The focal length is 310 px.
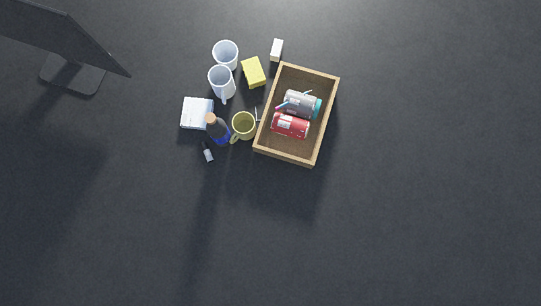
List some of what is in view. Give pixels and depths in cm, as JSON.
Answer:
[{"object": "mug", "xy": [243, 126], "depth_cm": 105.8}, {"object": "cup", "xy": [226, 54], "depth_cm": 109.1}, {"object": "bottle", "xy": [217, 130], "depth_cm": 88.9}, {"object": "monitor", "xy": [51, 38], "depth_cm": 86.5}]

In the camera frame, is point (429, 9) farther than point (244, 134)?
Yes

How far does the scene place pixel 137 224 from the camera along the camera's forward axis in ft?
3.288

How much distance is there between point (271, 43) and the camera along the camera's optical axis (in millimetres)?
1119

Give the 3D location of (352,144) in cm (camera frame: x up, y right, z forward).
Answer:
(2.7, 27.1, 104.9)

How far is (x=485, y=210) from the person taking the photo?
3.306 ft

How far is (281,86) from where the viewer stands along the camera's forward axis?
1086 millimetres

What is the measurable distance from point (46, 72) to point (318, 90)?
952 millimetres

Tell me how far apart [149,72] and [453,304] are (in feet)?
4.052

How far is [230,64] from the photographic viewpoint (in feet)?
3.379

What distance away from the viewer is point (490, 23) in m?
1.131

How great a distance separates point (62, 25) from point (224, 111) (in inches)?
19.67

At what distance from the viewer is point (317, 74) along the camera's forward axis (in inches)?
40.02

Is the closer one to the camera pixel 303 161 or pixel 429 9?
pixel 303 161

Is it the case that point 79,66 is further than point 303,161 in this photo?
Yes

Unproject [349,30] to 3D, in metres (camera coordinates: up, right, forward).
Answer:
(0.438, 0.284, 1.128)

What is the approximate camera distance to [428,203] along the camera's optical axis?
1.012m

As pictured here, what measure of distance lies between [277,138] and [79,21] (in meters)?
0.843
